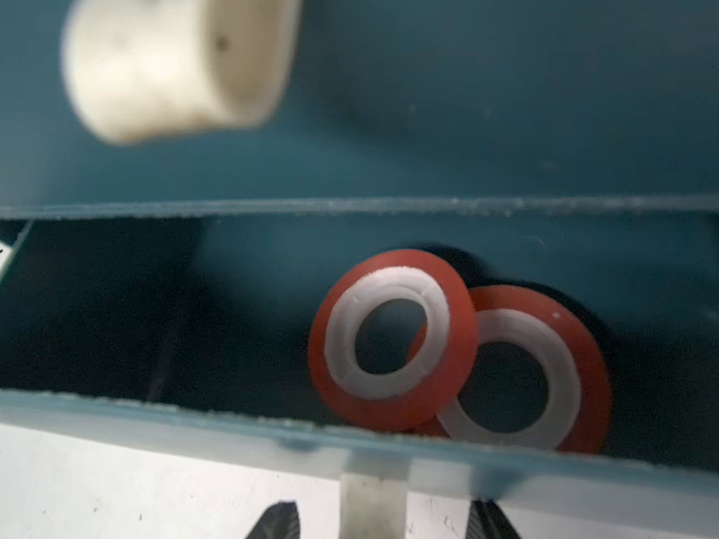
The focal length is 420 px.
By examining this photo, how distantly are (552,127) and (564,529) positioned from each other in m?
0.17

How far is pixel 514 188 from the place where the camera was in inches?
2.13

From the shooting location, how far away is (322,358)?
0.13 metres

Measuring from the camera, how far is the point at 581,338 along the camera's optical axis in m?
0.12

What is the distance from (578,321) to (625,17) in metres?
0.10

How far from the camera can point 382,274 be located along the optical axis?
5.36 inches

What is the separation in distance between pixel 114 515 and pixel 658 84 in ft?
0.88

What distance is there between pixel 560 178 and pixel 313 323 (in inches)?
3.94

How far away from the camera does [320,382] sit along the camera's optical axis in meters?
0.13

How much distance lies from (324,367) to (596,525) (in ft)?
0.43

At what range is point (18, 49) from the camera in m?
0.06

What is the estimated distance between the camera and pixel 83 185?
7.9cm

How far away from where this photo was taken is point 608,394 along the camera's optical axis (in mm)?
114

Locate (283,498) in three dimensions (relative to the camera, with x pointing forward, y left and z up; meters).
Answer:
(0.198, 0.036, -0.102)

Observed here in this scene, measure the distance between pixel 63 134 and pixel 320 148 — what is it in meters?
0.04

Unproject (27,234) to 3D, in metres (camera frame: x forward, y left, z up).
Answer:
(0.115, 0.086, 0.008)

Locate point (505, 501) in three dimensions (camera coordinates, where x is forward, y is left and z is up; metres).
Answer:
(0.099, -0.036, -0.053)

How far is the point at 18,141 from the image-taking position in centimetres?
7.2
